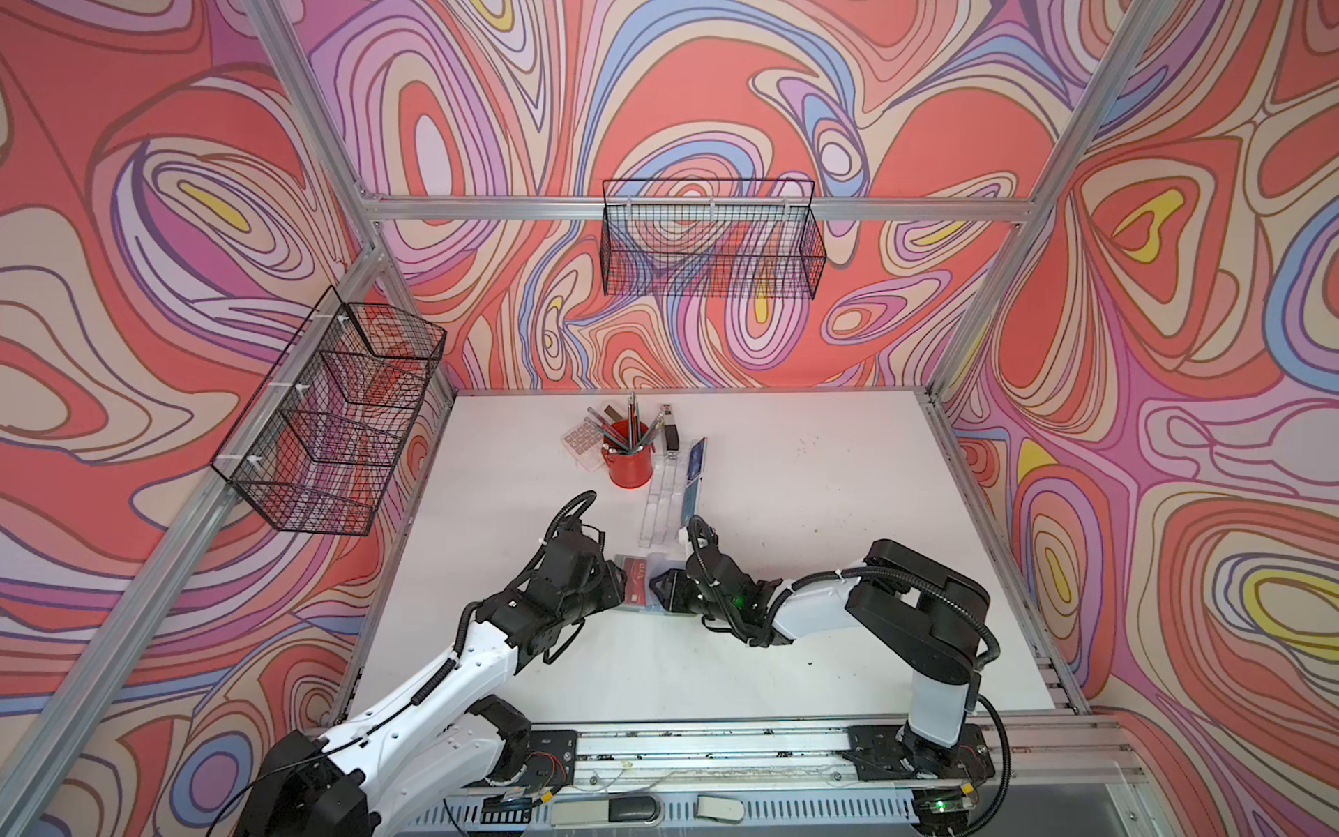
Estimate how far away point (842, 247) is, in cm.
101.5
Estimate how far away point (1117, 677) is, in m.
0.778
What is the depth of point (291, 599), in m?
0.755
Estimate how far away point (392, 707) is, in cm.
45.9
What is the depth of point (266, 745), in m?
0.696
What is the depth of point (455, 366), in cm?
121.9
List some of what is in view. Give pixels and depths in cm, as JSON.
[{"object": "aluminium base rail", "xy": [947, 775], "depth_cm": 66.2}, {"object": "pink calculator", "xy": [584, 440], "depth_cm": 112.2}, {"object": "red pen cup", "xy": [628, 453], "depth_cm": 100.5}]
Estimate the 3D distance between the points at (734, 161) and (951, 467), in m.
0.778
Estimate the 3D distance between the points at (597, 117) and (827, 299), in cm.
57.4
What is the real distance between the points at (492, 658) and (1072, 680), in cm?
94.5
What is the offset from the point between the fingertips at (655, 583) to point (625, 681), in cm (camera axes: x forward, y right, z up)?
-8.8, -4.5, -13.2
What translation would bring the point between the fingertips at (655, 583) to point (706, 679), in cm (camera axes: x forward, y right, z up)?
-8.7, 8.4, -13.0
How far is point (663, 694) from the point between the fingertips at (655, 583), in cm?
17.9
